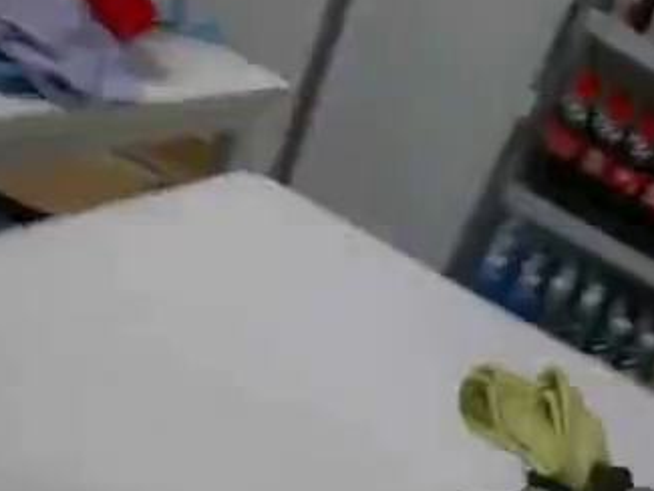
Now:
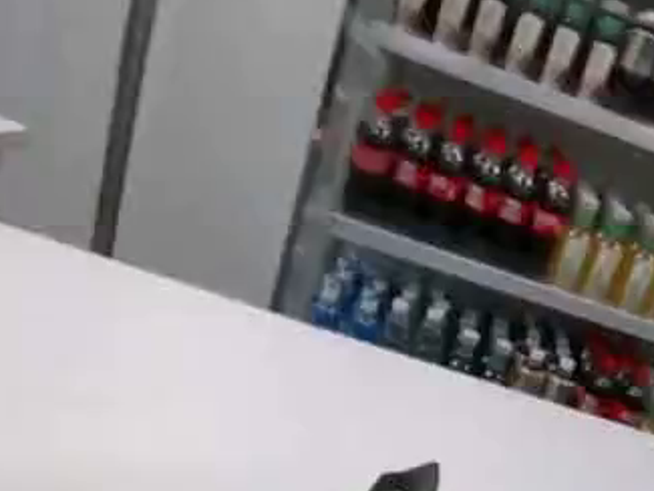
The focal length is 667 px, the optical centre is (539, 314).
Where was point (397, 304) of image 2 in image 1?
[557, 282]
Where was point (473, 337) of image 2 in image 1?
[624, 325]
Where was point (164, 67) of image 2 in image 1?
[368, 10]
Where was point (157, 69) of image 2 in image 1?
[362, 11]
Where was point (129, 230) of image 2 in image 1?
[311, 158]
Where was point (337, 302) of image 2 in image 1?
[503, 270]
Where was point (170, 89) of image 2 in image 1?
[370, 32]
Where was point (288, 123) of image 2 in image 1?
[472, 81]
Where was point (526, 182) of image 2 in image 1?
out of view
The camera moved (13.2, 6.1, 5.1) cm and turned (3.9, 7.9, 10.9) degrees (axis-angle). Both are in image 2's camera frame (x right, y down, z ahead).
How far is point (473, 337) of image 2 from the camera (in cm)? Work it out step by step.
Same point in image 1: (624, 325)
Lens distortion: small
Without the rotation = (624, 325) rotated by (-3.9, -7.9, -10.9) degrees = (537, 363)
Parallax in x = 537 - 473 = 64 px
Pixels from centre = 537 - 539 = -2 px
Depth = (focal length * move right - pixels from centre * move ahead) / parallax = (667 * 13.2 - (-2) * 5.1) / 64 = (8804.4 - (-10.2)) / 64 = 8814.6 / 64 = 137.7 cm
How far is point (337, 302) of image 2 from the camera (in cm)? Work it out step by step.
Same point in image 1: (503, 270)
Lens distortion: small
Without the rotation = (503, 270) rotated by (-3.9, -7.9, -10.9) degrees = (407, 331)
Parallax in x = 407 - 337 = 70 px
Pixels from centre = 407 - 539 = -132 px
Depth = (focal length * move right - pixels from centre * move ahead) / parallax = (667 * 13.2 - (-132) * 5.1) / 70 = (8804.4 - (-673.2)) / 70 = 9477.6 / 70 = 135.4 cm
